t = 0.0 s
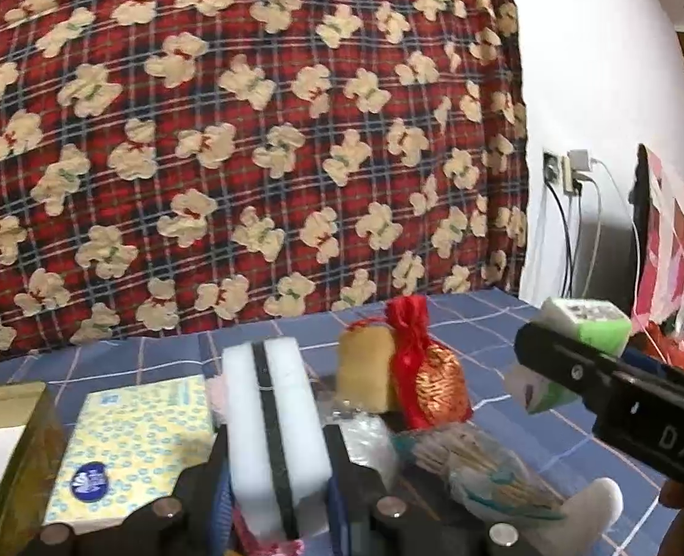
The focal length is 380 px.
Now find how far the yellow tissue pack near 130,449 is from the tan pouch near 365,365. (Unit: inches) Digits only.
6.9
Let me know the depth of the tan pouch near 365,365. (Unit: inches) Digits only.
10.8
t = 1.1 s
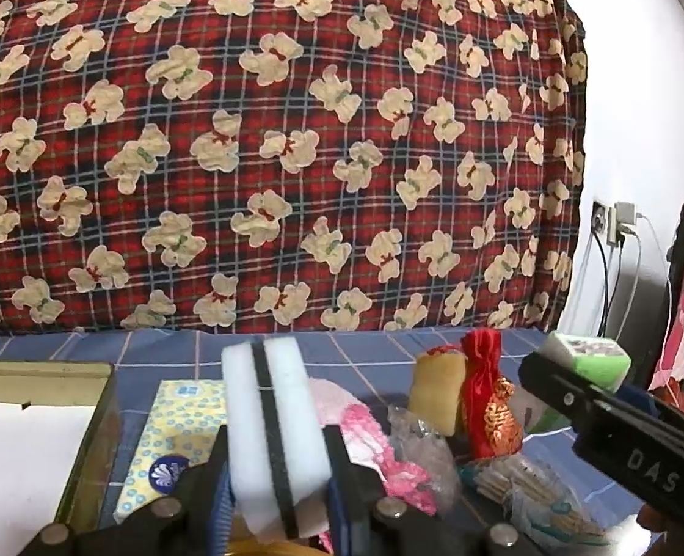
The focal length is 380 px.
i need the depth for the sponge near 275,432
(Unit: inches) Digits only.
3.7
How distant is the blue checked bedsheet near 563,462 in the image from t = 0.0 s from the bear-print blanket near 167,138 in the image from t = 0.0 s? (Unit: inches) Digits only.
20.2
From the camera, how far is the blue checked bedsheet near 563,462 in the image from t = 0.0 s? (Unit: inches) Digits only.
8.9
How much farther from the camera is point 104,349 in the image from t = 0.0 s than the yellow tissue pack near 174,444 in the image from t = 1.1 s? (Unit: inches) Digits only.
8.7
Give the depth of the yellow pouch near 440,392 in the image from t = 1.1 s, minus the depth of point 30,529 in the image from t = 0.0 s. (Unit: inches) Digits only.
6.2
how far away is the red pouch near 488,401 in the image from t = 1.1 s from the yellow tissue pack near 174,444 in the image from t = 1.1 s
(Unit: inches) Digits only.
8.8
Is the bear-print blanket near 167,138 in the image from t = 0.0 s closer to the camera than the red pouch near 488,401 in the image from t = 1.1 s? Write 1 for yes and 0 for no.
0
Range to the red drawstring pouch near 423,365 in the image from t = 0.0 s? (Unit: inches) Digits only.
10.4
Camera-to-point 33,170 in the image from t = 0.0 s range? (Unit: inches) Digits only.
12.3
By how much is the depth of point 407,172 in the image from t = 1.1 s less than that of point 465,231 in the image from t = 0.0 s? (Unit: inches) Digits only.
4.6
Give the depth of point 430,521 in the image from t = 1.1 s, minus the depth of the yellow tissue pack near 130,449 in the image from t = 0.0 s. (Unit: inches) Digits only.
-3.5
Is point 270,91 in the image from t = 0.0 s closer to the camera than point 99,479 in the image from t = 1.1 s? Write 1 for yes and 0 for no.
0
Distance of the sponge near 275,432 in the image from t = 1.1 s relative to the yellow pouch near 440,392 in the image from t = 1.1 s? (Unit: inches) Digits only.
8.3
